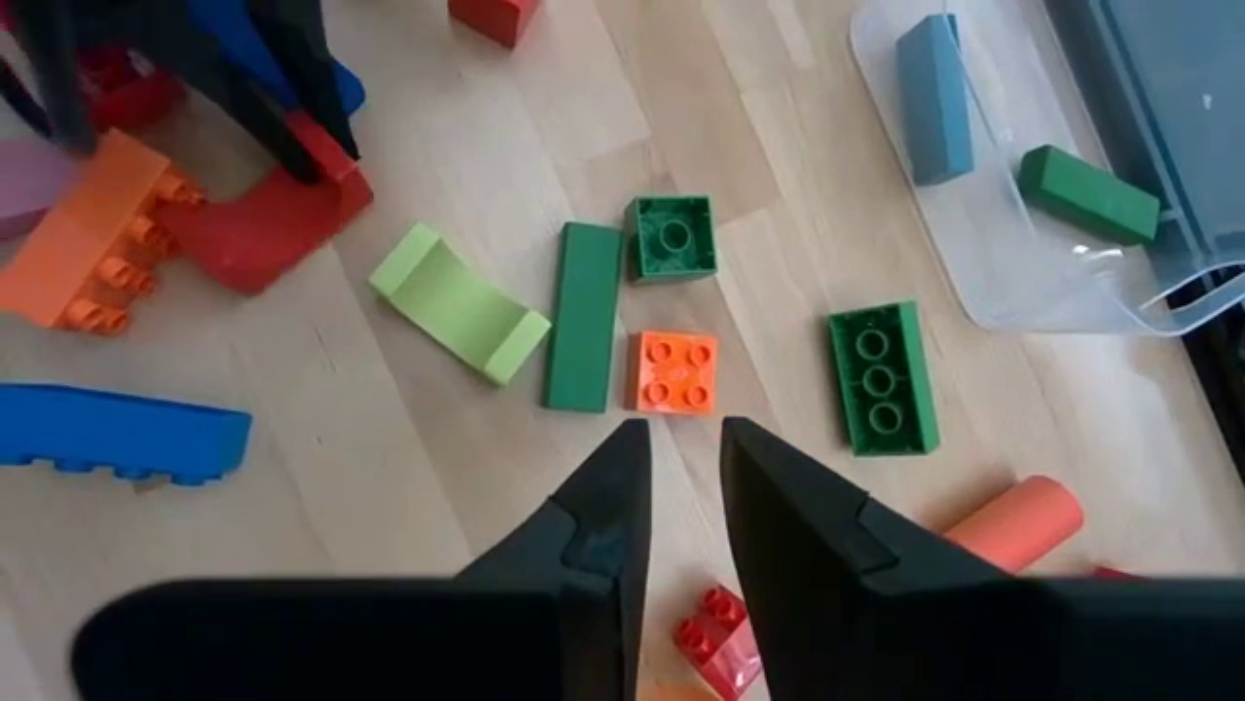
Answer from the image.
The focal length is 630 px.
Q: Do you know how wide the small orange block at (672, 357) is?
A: Looks like 3.4 centimeters.
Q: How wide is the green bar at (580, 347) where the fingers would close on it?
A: About 2.3 centimeters.
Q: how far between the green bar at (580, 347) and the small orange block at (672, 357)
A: Looks like 3.6 centimeters.
